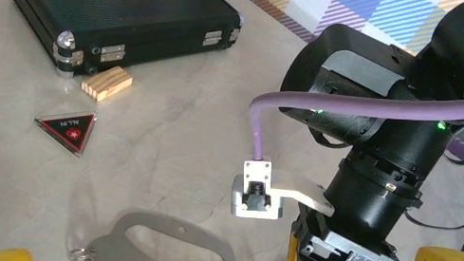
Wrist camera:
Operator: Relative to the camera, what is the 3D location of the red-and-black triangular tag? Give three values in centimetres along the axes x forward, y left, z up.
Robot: 41.4, 16.7, -0.1
